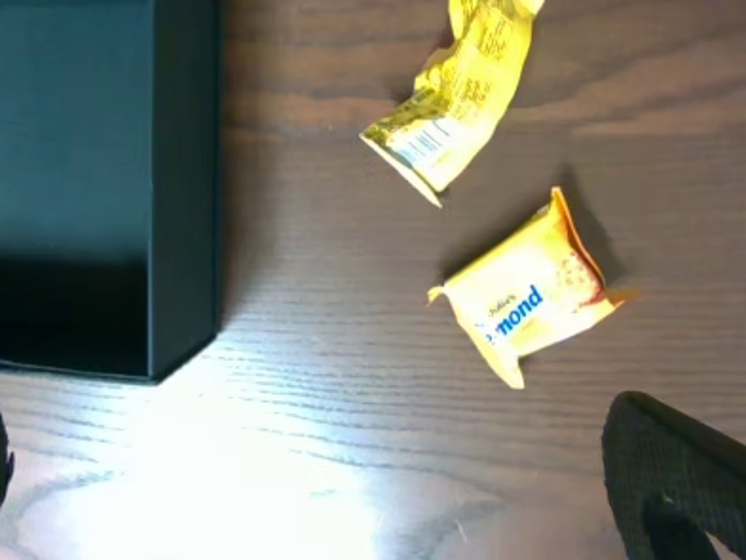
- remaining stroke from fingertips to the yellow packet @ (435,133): 183 mm
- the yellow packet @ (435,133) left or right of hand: right
